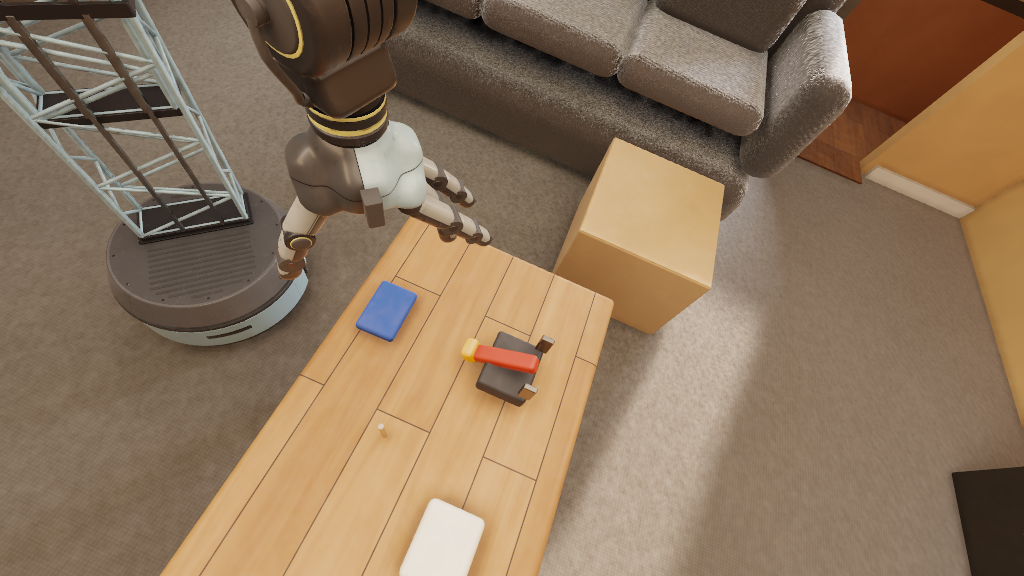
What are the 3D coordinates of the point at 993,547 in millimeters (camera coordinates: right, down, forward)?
(2002, 1079, 1709)

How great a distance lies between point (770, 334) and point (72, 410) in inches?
115.63

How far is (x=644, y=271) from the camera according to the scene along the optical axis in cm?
163.9

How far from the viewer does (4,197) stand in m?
1.684

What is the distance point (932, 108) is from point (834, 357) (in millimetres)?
1866

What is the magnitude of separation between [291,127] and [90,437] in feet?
5.180

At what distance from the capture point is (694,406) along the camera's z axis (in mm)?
1860

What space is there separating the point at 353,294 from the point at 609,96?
1.696 meters

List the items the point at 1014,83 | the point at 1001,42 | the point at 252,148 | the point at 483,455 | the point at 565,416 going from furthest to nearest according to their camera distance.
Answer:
the point at 1001,42 > the point at 1014,83 > the point at 252,148 > the point at 565,416 > the point at 483,455

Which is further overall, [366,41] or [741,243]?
[741,243]

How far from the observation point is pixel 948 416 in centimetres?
212.3

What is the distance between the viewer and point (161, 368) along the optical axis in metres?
1.501

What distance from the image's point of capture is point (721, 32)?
213.4 cm

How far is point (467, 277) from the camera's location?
3.419ft

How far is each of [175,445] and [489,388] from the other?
127.2 cm

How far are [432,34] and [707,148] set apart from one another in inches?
62.79

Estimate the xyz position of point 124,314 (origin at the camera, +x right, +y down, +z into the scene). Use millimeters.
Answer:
(-1474, 101, 1564)

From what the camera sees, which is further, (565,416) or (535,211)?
(535,211)

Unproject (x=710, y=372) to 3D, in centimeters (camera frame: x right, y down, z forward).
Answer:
(94.7, 40.3, 196.2)

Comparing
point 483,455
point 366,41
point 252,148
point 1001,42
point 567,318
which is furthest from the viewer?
point 1001,42

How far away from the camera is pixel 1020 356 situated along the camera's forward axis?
7.626ft

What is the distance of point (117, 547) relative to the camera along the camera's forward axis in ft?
4.090

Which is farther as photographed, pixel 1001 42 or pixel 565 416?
pixel 1001 42
